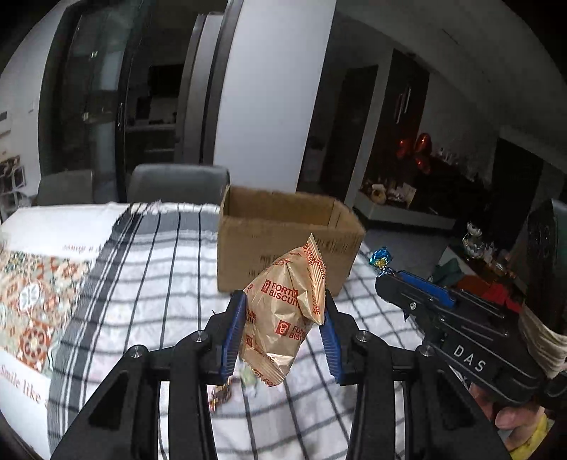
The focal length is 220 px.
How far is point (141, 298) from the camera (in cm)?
31.8
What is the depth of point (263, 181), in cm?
145.3
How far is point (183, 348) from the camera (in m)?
0.067
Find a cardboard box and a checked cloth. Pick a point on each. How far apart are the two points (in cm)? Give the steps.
Cardboard box: at (260, 224), depth ≈ 30.5 cm
Checked cloth: at (150, 291), depth ≈ 33.7 cm
Gap across the image ≈ 23.7 cm
Depth gap = 33.7 − 30.5 = 3.2 cm
Total distance = √(gap across the image² + depth gap²) = √(23.7² + 3.2²) = 23.9 cm
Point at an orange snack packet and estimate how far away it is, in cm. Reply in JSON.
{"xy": [286, 296], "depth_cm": 11.0}
